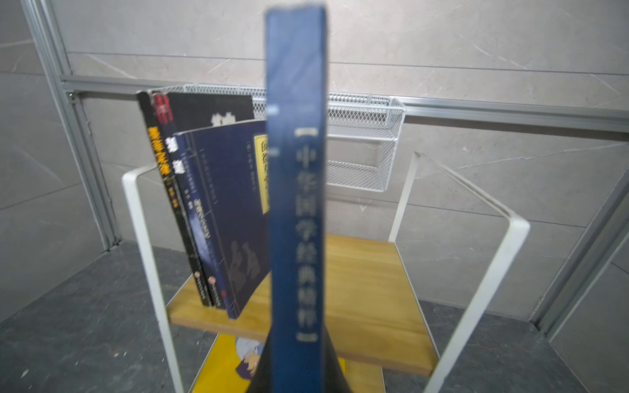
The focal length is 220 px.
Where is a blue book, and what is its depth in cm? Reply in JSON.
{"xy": [221, 154], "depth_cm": 21.4}
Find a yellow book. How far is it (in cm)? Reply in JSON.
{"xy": [230, 366], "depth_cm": 33.9}
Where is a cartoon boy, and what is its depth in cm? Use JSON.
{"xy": [250, 348], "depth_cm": 36.1}
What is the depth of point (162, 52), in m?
0.480
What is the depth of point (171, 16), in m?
0.449
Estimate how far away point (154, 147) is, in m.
0.188
